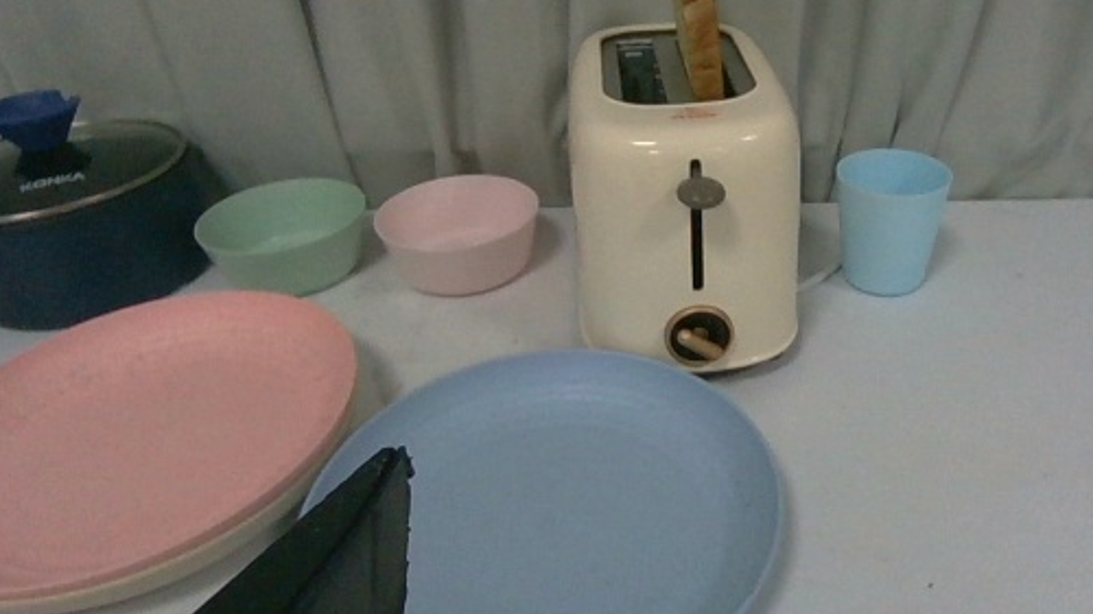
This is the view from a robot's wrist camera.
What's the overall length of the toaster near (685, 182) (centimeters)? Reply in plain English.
18.4 centimetres or so.
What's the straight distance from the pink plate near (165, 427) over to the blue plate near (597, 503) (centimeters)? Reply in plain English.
Around 25.8 centimetres.
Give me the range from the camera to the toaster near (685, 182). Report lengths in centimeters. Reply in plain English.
Estimated at 44.4 centimetres.
